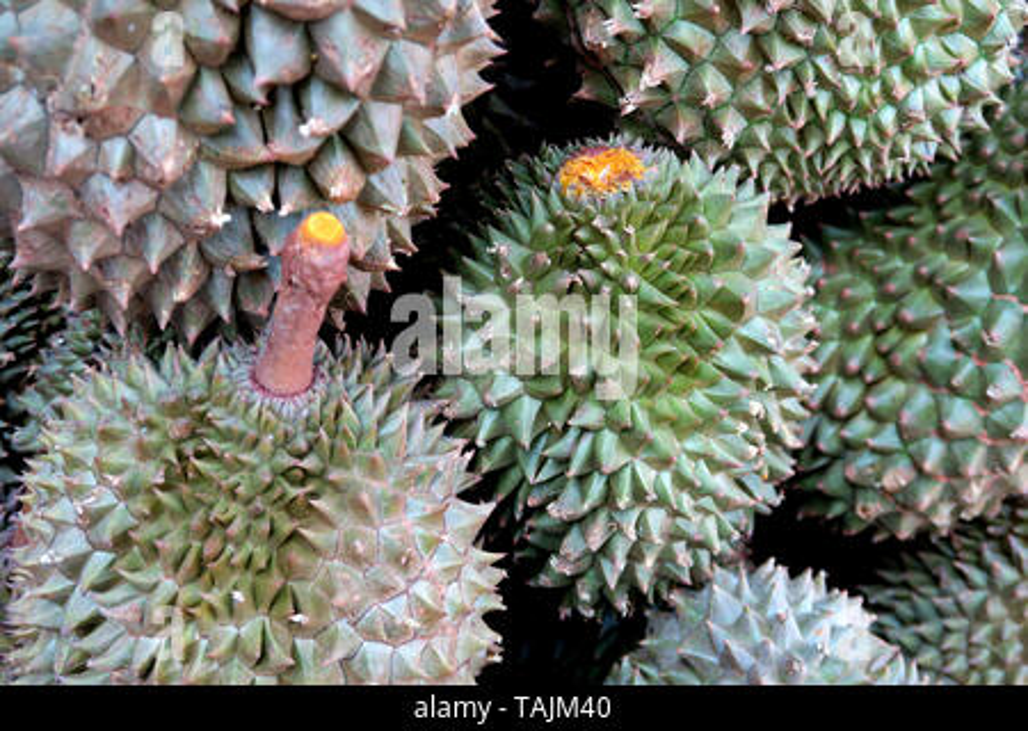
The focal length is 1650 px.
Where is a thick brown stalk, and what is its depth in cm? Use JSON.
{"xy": [302, 304], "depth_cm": 63.2}
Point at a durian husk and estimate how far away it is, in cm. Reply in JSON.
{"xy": [691, 375], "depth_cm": 75.4}
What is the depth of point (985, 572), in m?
0.92
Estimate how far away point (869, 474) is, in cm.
86.4
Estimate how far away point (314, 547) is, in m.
0.67
